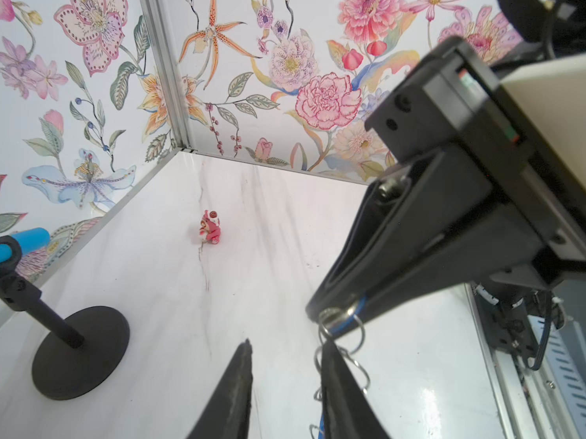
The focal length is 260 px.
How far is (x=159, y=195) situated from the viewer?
607 millimetres

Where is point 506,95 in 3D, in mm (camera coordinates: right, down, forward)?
(75, -41, 94)

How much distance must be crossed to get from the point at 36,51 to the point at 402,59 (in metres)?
0.667

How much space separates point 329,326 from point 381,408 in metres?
0.330

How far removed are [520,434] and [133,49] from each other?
3.010ft

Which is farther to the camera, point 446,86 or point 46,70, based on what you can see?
point 46,70

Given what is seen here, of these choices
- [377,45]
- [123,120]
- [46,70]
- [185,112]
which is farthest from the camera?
[185,112]

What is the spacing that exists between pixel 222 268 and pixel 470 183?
446 mm

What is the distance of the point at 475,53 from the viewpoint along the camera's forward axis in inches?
3.68

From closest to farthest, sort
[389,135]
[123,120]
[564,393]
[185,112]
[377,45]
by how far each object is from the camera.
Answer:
1. [389,135]
2. [564,393]
3. [377,45]
4. [123,120]
5. [185,112]

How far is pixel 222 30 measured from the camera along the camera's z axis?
589 mm

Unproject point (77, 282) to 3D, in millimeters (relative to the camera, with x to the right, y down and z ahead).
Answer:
(-371, 101, 449)

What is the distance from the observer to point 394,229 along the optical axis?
3.74 inches

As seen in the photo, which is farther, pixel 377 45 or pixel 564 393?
pixel 377 45

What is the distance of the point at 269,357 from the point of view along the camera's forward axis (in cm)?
38.6

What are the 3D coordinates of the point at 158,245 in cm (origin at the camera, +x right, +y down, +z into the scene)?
(-26.3, 4.6, 51.1)

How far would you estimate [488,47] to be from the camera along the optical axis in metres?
0.506

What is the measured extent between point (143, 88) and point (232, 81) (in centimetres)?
21.7

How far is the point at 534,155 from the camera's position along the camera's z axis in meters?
0.095

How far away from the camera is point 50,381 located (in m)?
0.340

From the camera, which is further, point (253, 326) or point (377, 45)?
point (377, 45)

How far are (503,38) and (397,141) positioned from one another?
1.904ft

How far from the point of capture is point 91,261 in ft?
1.572
